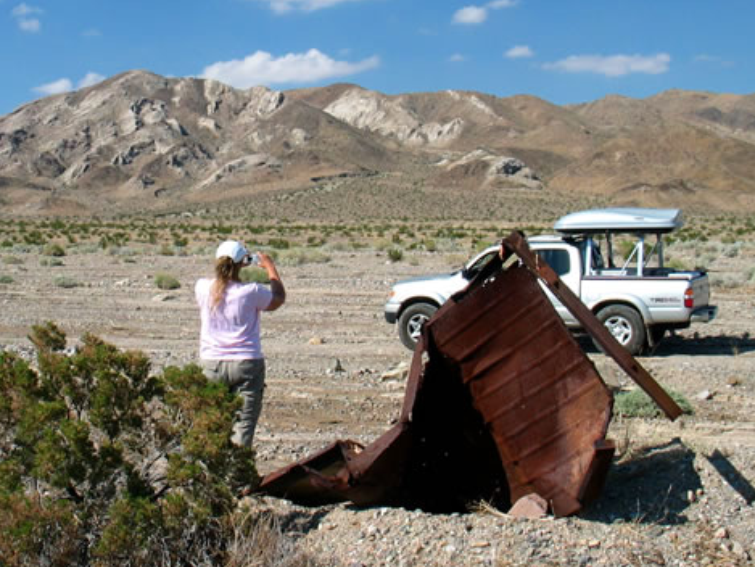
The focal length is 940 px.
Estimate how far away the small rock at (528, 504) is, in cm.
610.2
